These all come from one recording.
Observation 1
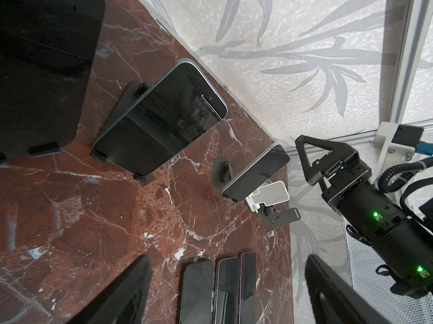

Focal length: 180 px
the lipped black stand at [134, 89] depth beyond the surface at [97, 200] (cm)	4.7
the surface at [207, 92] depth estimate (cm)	18.3
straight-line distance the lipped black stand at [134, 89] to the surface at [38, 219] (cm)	18.2
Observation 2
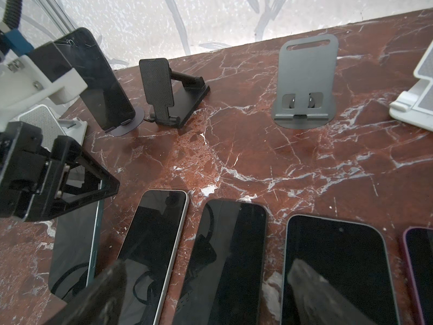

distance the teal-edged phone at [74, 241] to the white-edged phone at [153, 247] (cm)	9.4
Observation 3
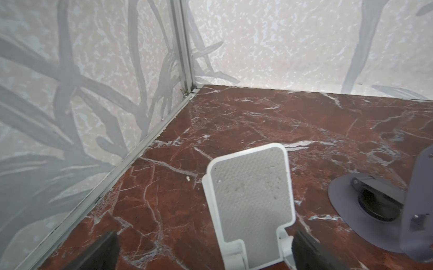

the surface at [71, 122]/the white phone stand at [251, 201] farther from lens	surface at [71, 122]
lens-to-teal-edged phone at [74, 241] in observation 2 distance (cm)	20.2
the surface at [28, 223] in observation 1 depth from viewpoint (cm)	18.3
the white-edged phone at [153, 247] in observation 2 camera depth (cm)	20.2
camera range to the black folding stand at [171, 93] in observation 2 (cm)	28.9
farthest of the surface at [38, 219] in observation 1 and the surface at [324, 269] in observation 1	surface at [38, 219] in observation 1
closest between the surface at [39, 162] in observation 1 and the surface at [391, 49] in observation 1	surface at [39, 162] in observation 1
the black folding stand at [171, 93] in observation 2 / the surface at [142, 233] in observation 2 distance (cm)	19.8
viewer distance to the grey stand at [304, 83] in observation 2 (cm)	21.8
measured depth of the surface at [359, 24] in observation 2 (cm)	35.5
